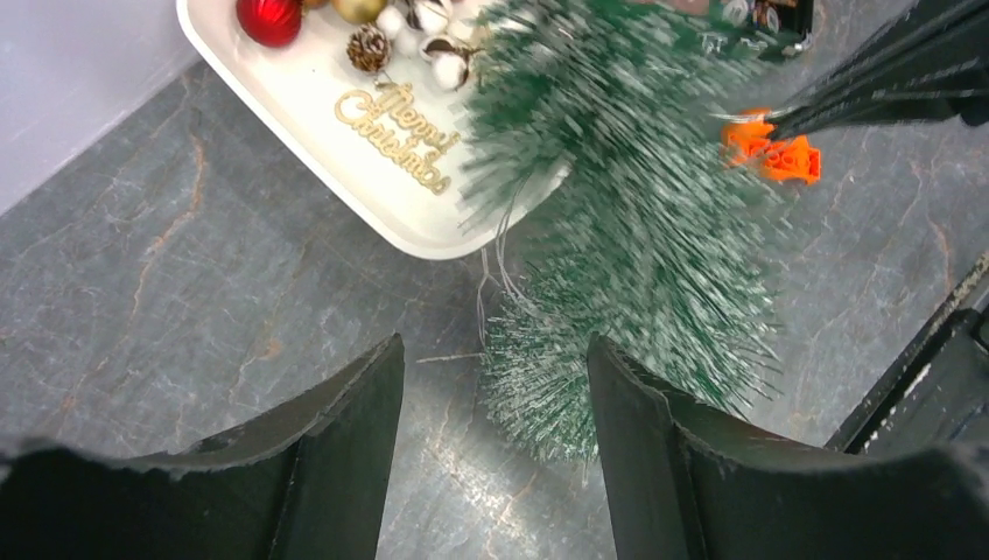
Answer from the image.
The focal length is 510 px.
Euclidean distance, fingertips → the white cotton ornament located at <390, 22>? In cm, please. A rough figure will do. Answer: 43
